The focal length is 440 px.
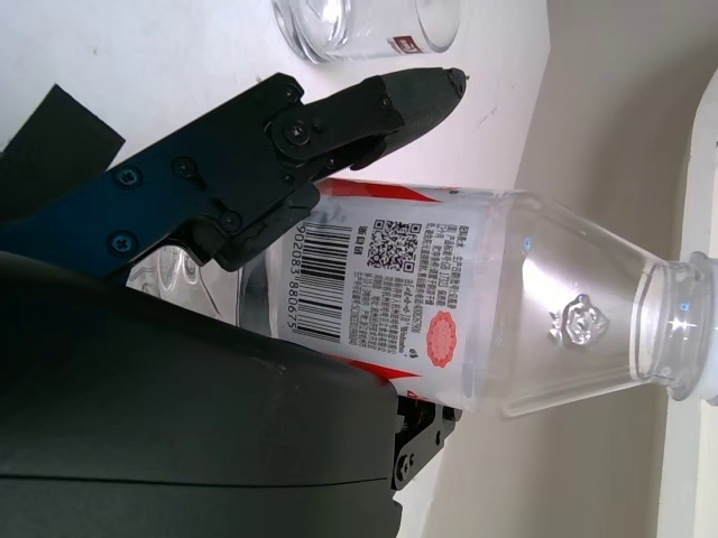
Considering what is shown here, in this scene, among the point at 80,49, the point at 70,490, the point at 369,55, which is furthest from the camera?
the point at 369,55

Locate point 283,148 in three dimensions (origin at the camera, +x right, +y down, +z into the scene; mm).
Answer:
(-16, -22, 81)

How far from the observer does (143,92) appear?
0.630 feet

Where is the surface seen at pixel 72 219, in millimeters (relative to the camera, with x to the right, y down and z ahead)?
(-43, -8, 64)

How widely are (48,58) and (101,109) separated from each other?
2.3 cm

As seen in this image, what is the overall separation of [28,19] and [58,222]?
0.140m

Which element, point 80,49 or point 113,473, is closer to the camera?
point 113,473

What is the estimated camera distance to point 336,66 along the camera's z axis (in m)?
0.299

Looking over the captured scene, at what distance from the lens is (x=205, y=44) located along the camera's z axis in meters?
0.215

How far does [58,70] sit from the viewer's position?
0.535ft

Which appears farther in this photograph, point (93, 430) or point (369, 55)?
point (369, 55)

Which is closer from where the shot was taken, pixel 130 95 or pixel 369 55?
pixel 130 95

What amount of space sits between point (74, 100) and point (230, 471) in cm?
17.1

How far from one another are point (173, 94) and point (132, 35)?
2.8 centimetres

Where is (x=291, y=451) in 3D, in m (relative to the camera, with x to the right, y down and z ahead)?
(-0.013, 0.030, 0.072)

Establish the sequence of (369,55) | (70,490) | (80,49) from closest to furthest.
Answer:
(70,490), (80,49), (369,55)

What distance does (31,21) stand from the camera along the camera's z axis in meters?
0.153

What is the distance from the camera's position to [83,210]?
0.213ft

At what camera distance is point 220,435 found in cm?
6.2

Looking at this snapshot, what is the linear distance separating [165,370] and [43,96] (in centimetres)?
15.8

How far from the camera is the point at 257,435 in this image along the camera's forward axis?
2.63 inches

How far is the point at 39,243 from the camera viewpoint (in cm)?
6.2

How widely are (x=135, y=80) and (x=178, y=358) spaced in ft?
0.581
